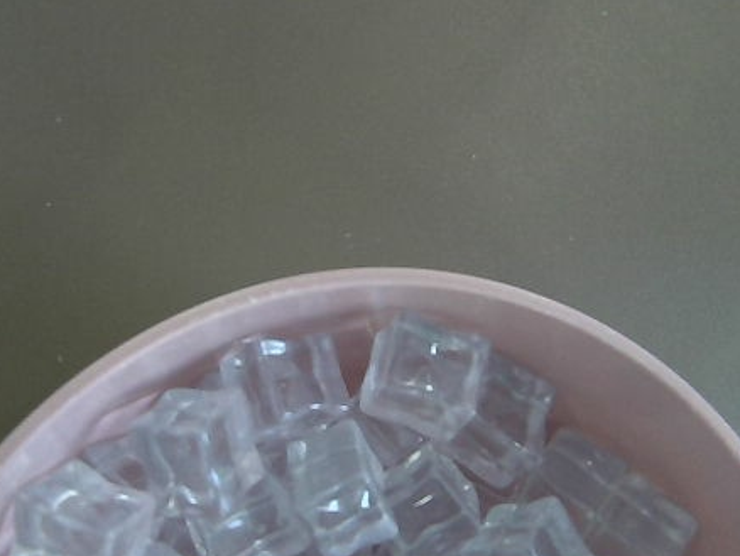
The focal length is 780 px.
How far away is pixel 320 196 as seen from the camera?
0.262m

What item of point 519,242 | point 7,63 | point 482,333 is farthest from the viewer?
point 519,242

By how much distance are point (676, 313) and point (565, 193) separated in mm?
59

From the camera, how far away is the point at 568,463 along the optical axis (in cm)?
20.5

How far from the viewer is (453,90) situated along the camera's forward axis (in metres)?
0.278

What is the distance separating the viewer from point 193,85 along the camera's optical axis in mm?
255

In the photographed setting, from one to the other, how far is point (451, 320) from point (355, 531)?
5.8 centimetres

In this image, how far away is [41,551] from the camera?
0.166 metres

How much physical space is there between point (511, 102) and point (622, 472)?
5.44 inches

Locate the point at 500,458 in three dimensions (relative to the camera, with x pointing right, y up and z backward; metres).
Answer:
(0.033, -0.046, -0.200)

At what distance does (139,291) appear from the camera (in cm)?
24.4

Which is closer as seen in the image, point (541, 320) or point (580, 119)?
point (541, 320)

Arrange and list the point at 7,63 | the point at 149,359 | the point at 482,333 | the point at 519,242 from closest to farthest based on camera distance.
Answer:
the point at 149,359, the point at 482,333, the point at 7,63, the point at 519,242

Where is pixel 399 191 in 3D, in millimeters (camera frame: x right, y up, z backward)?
(10, 30, -269)

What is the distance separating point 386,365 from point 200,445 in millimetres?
48

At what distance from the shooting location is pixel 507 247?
0.910 ft

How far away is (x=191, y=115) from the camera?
25.4cm

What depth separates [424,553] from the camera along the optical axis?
20.0 cm

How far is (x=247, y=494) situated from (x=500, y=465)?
0.210 feet

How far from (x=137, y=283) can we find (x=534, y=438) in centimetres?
12.9

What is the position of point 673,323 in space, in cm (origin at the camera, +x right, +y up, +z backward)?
(10.9, -1.6, -28.9)

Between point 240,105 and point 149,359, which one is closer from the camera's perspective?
point 149,359

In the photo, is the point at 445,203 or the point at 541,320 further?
the point at 445,203
